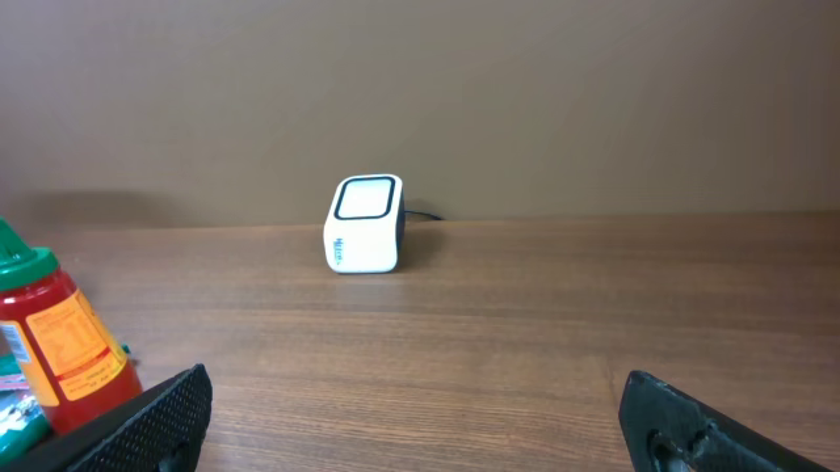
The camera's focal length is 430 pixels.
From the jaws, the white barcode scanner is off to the left as seen in the photo.
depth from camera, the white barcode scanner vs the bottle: farther
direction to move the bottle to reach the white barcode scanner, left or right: right
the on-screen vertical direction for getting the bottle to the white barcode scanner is up
